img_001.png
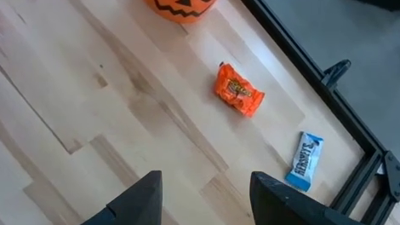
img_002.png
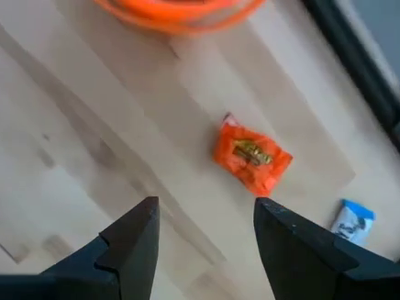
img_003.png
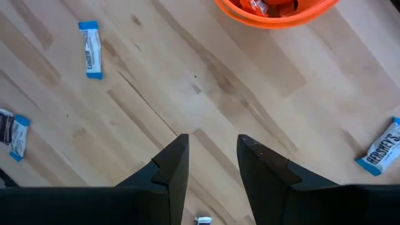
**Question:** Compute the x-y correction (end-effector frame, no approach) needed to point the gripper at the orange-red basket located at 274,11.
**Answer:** That's 7.4 cm to the right and 8.2 cm up.

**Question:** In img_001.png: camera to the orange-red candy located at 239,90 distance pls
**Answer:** I'd say 38.5 cm.

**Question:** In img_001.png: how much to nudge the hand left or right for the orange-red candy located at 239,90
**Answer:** For the orange-red candy located at 239,90: 6.2 cm to the right.

